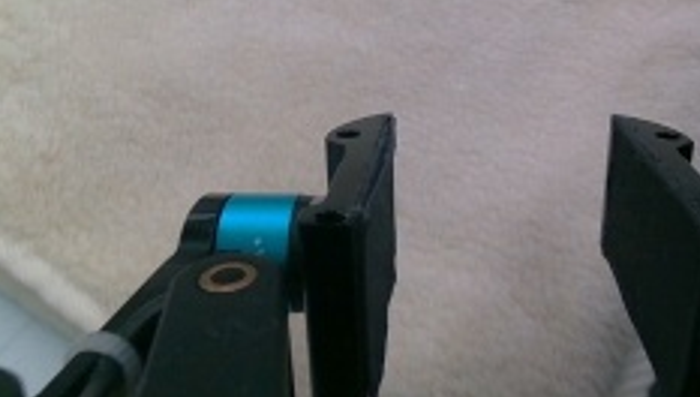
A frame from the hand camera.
1. i need the depth for the spot at (449, 181)
The camera is 6.6 inches from the spot at (449, 181).
2. From the camera, how far is the spot at (37, 236)?
6.7 inches from the camera.
3. I'm trying to figure out how much farther back the spot at (545, 227) is than the spot at (268, 224). Any idea?
Roughly 2.9 inches farther from the camera.
4. Tell me the distance from the viewpoint to the spot at (73, 166).
7.1 inches or so.
5. The spot at (103, 43) is how far from the camera?
About 8.0 inches.
6. Distance from the spot at (464, 206) to the spot at (37, 236)?
My estimate is 4.1 inches.
7. distance the spot at (103, 43) and the spot at (73, 166)
I get 1.8 inches.
8. In this picture, how far from the camera is the spot at (464, 206)?
Around 6.4 inches.
